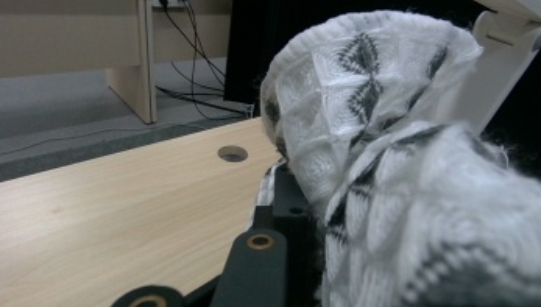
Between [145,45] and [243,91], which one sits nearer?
[145,45]

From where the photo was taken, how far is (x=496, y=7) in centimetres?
18.0

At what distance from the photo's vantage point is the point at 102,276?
0.34 meters

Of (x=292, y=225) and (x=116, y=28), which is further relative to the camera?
(x=116, y=28)

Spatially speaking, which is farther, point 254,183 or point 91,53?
point 91,53

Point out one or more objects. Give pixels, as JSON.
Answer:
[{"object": "cloth", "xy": [396, 203]}]

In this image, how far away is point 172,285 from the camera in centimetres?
33.6

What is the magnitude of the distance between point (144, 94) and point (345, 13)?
104.9cm

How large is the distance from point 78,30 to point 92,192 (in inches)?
48.20

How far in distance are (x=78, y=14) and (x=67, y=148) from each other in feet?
1.87

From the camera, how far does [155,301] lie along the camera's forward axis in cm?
6.3

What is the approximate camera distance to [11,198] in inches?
15.95

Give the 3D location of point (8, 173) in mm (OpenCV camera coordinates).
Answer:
(-1013, 80, 1353)

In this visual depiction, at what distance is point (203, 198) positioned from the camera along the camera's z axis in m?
0.45

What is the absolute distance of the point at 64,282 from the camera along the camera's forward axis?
0.33 metres

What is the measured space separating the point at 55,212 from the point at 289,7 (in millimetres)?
1334

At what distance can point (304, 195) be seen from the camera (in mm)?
96

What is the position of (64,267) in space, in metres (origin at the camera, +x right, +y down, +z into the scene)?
(-0.202, 0.112, 0.338)
